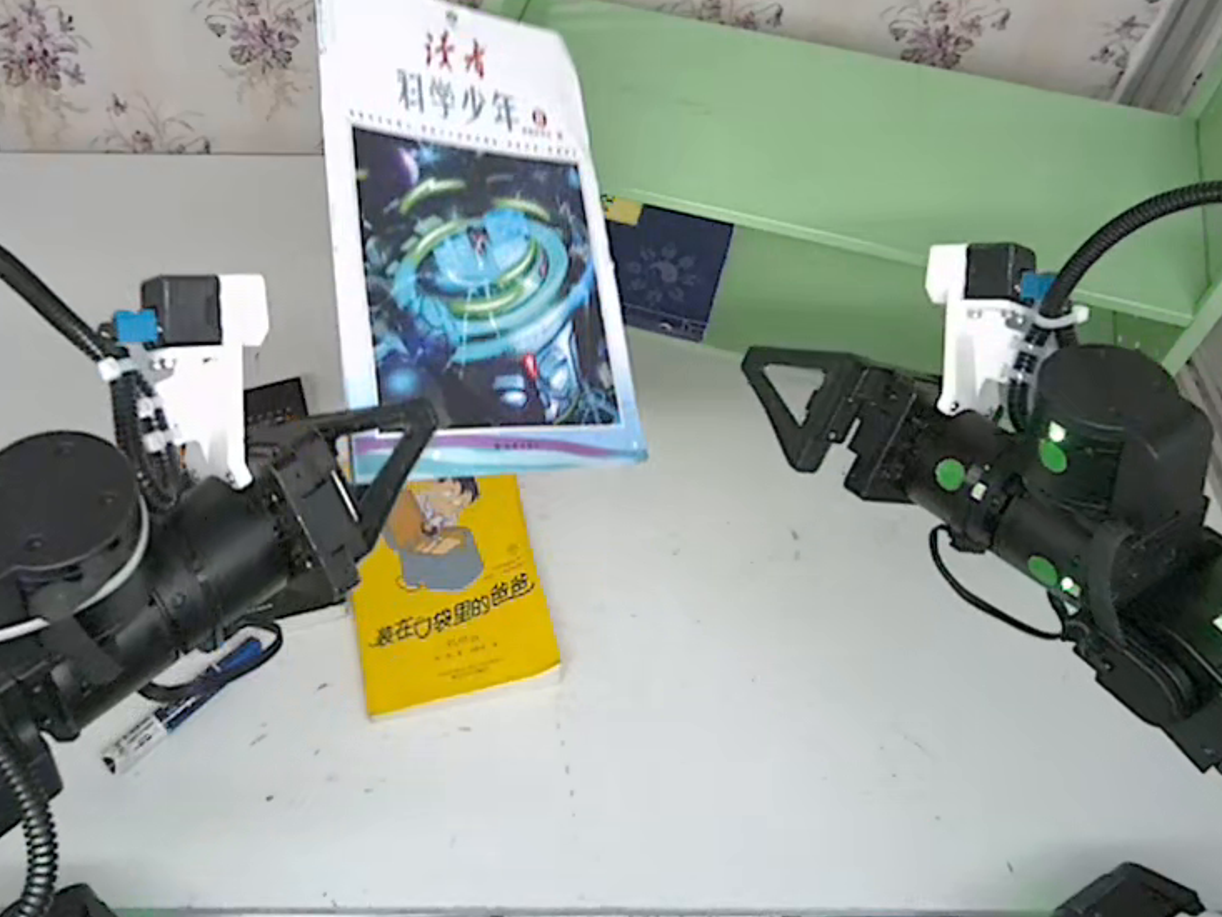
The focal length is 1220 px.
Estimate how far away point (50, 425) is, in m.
0.431
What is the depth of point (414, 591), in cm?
92.3
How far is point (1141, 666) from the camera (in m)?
0.511
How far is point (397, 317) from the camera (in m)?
0.591
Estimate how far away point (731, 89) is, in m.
0.914
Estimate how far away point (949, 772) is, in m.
0.850
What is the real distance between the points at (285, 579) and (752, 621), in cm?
52.3
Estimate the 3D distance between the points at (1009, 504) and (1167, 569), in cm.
7.1
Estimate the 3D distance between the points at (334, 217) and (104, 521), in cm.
21.2
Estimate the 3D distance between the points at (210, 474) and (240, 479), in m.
0.024
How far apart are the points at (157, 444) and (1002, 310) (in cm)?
41.9
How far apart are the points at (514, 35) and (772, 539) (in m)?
0.476
